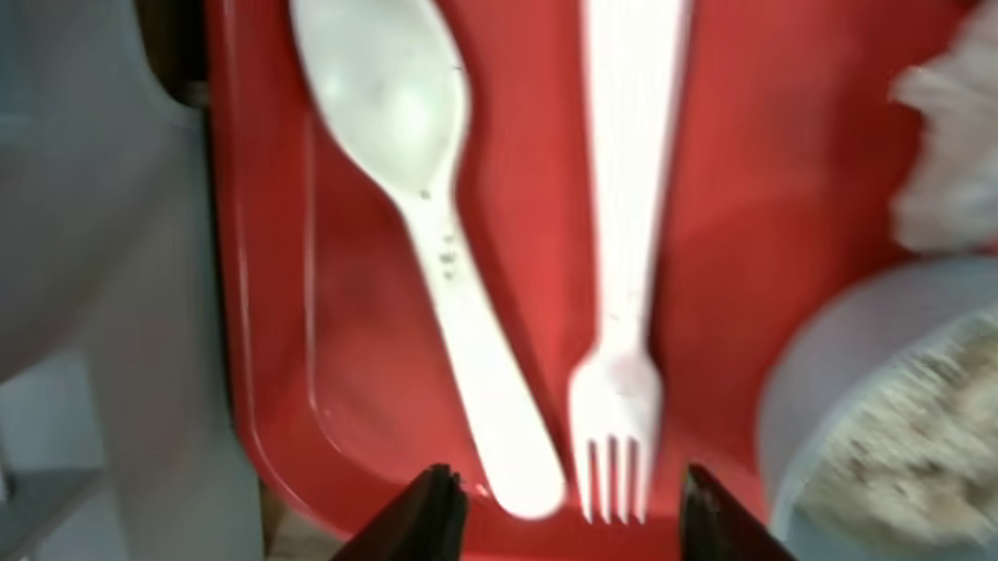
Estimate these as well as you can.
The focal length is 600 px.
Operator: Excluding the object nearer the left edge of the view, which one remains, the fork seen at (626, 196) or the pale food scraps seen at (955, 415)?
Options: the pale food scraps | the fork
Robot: the pale food scraps
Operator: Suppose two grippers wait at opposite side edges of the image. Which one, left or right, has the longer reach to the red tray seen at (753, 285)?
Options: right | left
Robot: left
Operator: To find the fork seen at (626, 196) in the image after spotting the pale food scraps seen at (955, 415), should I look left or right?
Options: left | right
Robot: left
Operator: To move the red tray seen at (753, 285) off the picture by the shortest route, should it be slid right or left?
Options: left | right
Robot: right
